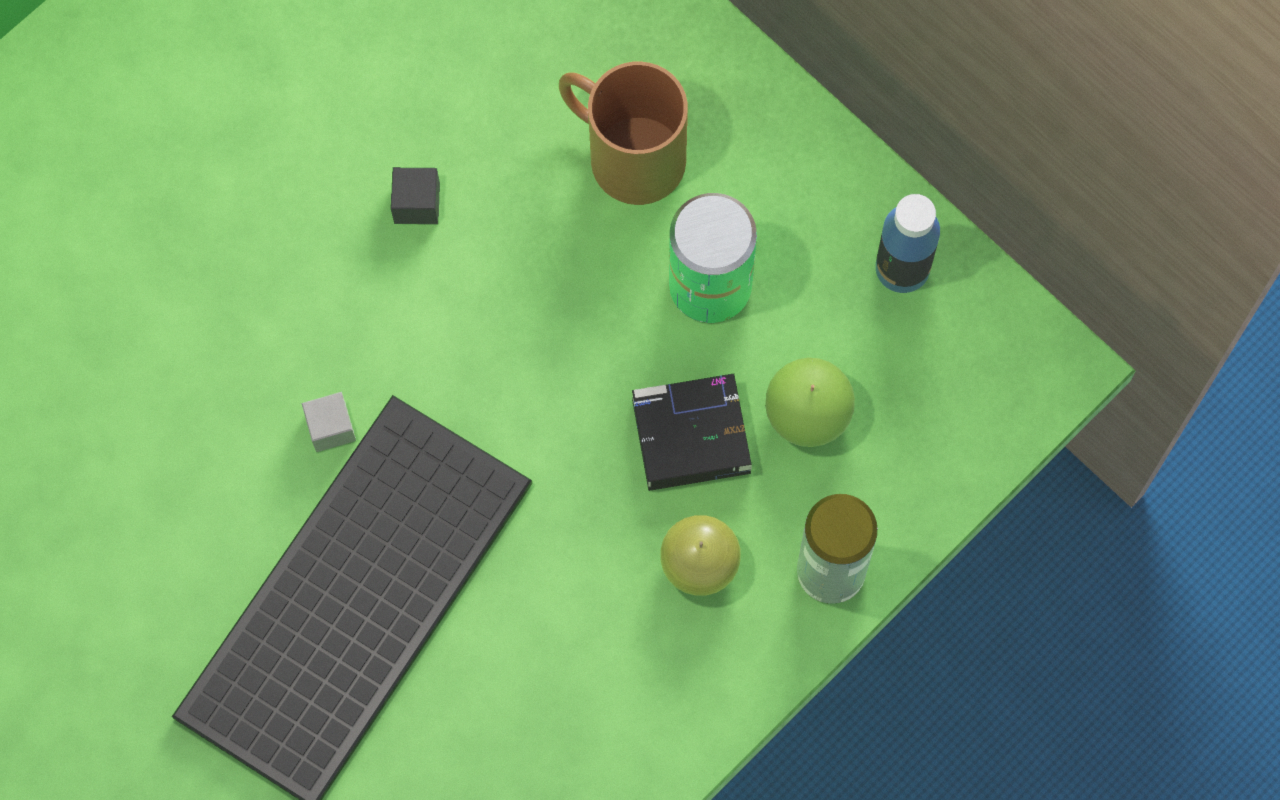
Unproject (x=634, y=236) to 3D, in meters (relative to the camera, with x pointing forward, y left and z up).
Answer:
(2.311, 0.004, 0.131)

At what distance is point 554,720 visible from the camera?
2196 mm

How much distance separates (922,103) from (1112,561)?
645 mm

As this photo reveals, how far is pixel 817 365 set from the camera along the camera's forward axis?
2.218 meters

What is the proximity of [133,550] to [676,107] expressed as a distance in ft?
1.790

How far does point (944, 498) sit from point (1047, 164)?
51.1 cm

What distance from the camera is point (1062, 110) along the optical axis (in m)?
2.528

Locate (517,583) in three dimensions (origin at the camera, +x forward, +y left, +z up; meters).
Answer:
(2.228, 0.094, -0.141)

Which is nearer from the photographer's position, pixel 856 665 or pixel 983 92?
pixel 983 92

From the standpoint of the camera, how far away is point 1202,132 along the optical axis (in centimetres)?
234.6

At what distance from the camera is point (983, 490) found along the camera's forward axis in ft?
7.373

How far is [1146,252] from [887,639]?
0.672 meters

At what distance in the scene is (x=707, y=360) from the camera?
2.280 metres

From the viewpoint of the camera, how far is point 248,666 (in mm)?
2192

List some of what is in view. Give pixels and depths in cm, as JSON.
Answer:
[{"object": "can", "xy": [836, 548], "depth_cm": 209.6}]

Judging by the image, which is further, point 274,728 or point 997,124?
point 997,124

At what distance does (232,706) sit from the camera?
85.96 inches

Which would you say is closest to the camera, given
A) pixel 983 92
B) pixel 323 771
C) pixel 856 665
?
pixel 323 771
